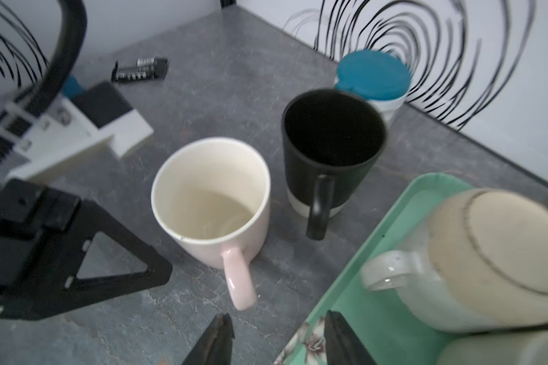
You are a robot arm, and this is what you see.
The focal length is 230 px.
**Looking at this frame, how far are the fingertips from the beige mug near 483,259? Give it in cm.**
About 13.5 cm from the beige mug near 483,259.

